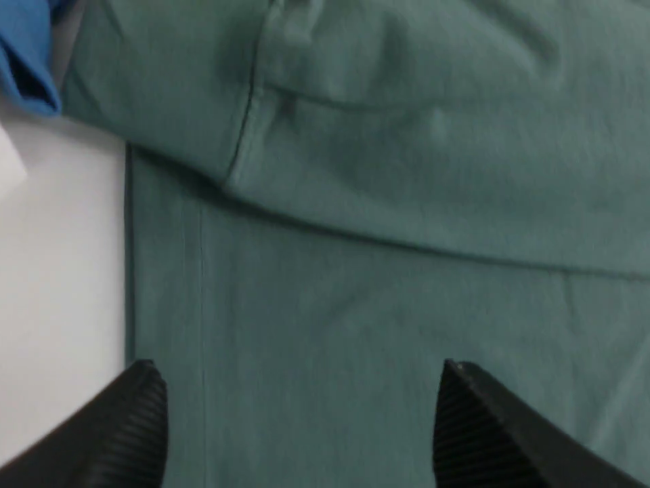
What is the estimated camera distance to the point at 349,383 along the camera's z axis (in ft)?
0.63

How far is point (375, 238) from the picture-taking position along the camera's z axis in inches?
7.94

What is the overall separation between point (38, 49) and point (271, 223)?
0.09 meters

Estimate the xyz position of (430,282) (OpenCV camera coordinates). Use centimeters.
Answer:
(3.4, 1.3, 20.1)

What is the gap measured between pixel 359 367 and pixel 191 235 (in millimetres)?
68

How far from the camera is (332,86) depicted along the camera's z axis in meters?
0.20

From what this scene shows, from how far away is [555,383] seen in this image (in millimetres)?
200

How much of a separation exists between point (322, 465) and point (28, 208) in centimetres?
12.2

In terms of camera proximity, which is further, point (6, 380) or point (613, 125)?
point (613, 125)

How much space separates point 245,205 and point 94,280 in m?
0.05

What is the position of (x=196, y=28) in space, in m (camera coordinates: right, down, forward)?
(-0.041, -0.069, 0.197)

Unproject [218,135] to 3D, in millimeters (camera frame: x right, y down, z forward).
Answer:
(-34, -35, 196)

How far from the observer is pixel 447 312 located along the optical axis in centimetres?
20.1

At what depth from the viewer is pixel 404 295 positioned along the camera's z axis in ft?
0.66

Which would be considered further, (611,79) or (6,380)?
(611,79)

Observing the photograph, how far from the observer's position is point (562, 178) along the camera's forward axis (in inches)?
8.47

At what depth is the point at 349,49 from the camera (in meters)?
0.20

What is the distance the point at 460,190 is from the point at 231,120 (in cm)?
7.9

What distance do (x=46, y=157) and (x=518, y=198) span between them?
0.510ft

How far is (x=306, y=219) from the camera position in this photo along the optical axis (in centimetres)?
19.9
